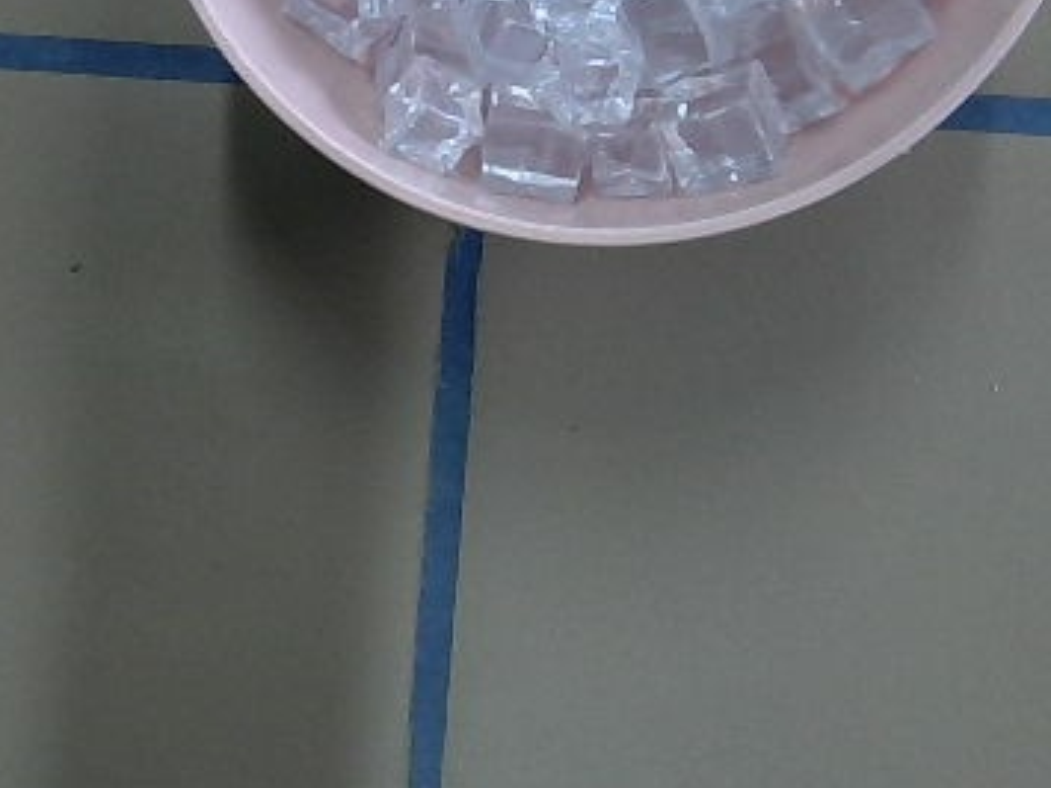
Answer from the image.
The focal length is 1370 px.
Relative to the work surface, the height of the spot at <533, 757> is 0.000m.
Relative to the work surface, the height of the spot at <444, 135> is 0.057m.
